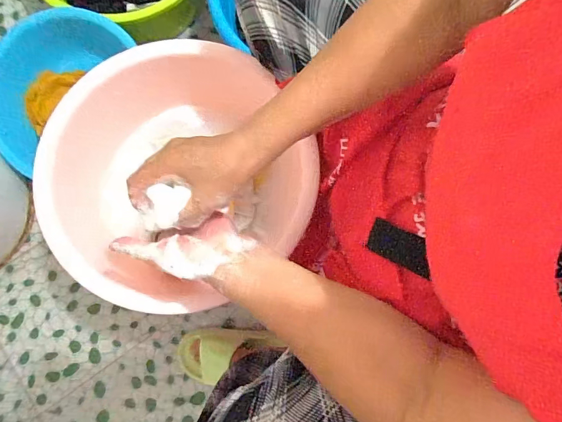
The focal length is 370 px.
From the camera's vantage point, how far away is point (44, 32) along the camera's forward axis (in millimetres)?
726

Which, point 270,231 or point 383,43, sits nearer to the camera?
point 383,43

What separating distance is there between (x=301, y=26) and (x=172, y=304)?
14.59 inches

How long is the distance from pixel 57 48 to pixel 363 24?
2.329 ft

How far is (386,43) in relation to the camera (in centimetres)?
29.6

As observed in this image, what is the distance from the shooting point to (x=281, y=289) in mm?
329

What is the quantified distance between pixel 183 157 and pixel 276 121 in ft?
0.296

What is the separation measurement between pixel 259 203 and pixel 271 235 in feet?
0.184

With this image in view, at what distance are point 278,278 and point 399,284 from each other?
0.115 m

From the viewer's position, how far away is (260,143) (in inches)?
13.15

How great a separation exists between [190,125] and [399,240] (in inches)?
17.62

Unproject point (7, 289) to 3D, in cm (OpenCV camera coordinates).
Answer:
(-57.3, 16.5, 77.1)

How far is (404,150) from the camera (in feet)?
1.222

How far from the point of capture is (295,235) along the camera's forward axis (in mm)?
612

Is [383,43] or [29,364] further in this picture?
[29,364]

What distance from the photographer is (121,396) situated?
73.4 cm

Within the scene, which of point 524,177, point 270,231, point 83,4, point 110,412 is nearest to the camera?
point 524,177

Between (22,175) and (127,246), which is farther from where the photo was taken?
(22,175)

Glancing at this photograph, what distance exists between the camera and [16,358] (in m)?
0.745

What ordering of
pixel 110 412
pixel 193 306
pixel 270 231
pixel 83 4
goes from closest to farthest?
pixel 193 306, pixel 270 231, pixel 110 412, pixel 83 4

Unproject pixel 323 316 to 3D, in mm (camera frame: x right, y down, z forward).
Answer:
(36, 89, 308)

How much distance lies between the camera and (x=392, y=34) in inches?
11.59

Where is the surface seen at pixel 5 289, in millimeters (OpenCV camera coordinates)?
(-577, 164, 771)
